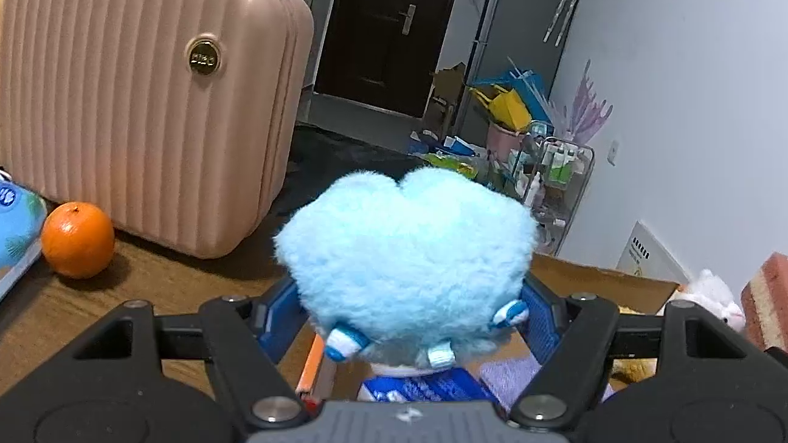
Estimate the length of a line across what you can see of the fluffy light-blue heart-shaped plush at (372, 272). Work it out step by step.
Actual size ~ 7.2 cm
Edges: (287, 274), (529, 270)
Size in the image = sqrt((529 - 287)**2 + (274 - 270)**2) = 242 px
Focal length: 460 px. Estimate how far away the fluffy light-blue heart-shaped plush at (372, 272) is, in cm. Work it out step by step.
Distance from the camera = focal length * actual size / size in the image = 460 * 7.2 / 242 = 13.7 cm
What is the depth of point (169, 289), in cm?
31.0
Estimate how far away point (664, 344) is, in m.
0.078
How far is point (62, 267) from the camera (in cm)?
25.7
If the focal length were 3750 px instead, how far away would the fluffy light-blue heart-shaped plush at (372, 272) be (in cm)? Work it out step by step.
Distance from the camera = focal length * actual size / size in the image = 3750 * 7.2 / 242 = 111.6 cm
